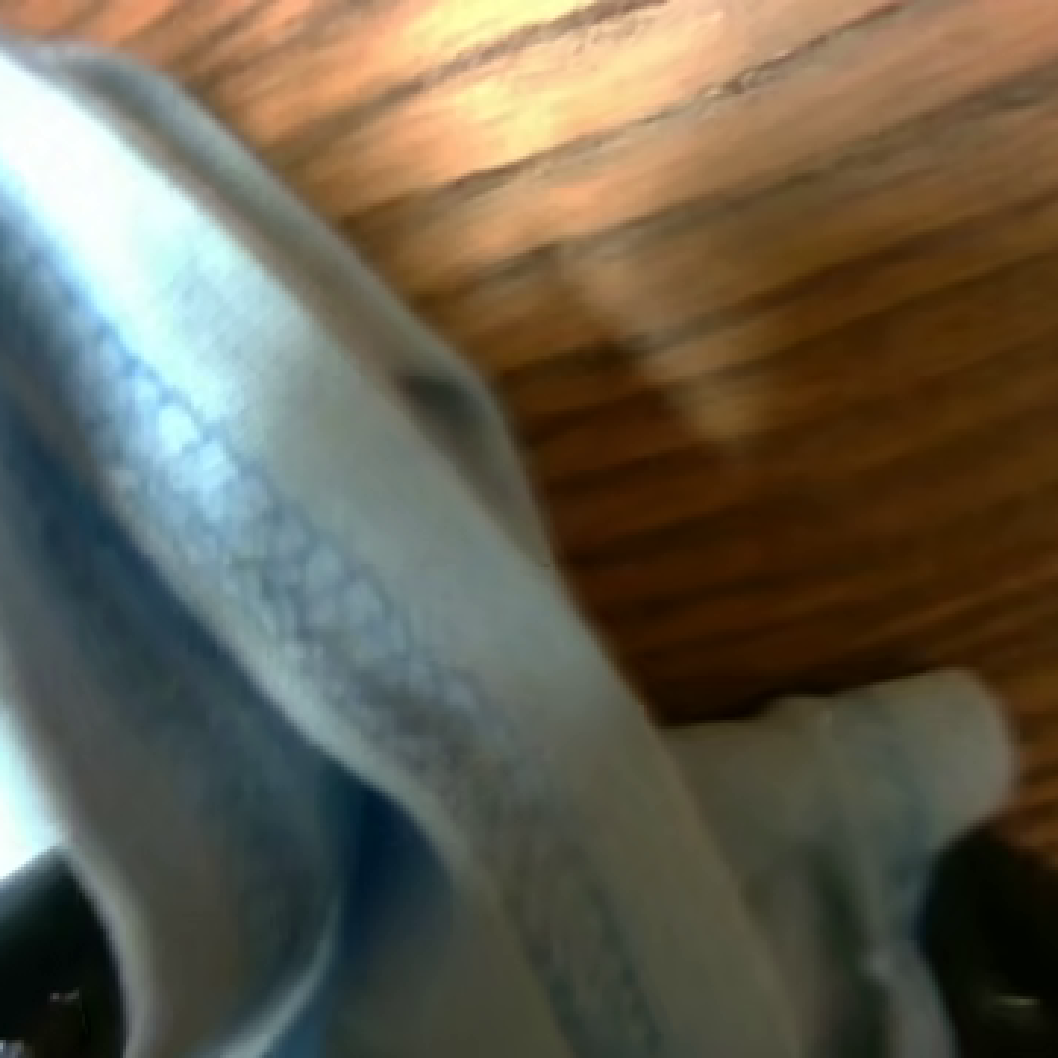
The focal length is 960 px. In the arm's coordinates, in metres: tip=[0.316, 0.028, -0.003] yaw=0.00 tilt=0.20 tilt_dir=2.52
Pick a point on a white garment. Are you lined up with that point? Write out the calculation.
White garment: at (186, 553)
Spot straight below the gripper: (539, 874)
Offset right in the picture ≈ -0.028 m
Offset up in the picture ≈ 0.035 m
Picture right, in the arm's axes = (cos(yaw), sin(yaw)) = (cos(0.00), sin(0.00)) = (1.000, 0.000)
Picture up, in the arm's axes = (-sin(yaw), cos(yaw)) = (0.000, 1.000)
Move = offset right × picture right + offset up × picture up = -0.028 × (1.000, 0.000) + 0.035 × (0.000, 1.000) = (-0.028, 0.035) m
Goal = tip + move = (0.316, 0.028) + (-0.028, 0.035) = (0.288, 0.063) m
Distance to move = √((-0.028)² + 0.035²) = 0.045 m
Lined up (within 0.02 m)? 0.045 ≥ 0.02, so no
